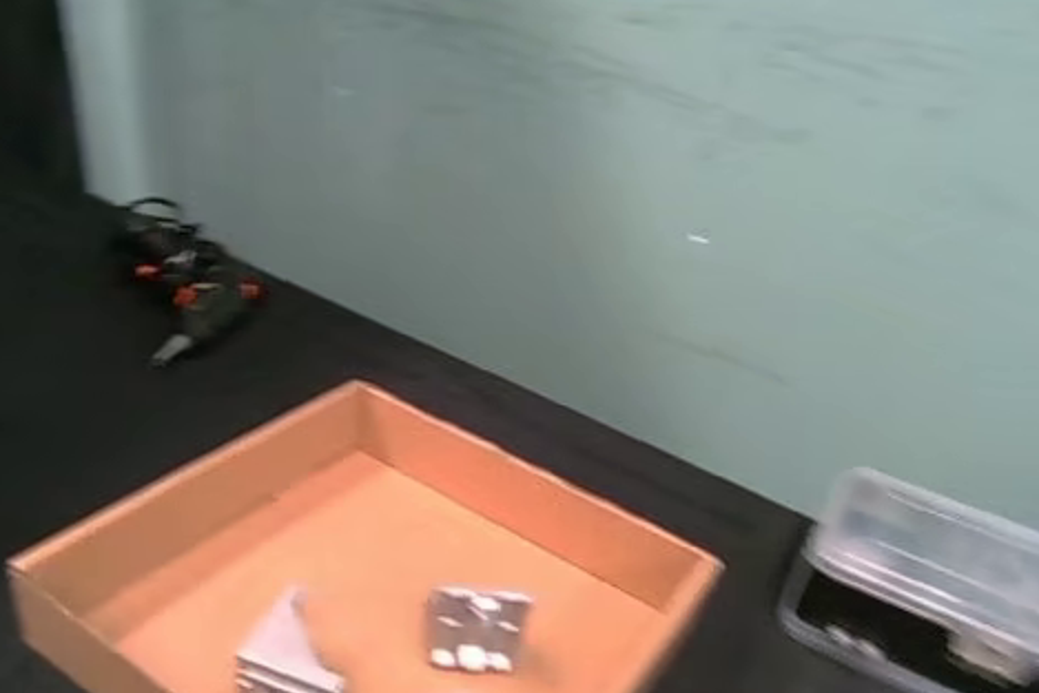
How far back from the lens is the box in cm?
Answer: 36.0
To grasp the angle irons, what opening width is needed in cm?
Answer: 3.8
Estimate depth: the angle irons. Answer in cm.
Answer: 33.7
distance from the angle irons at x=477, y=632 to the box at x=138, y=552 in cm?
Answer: 14.3
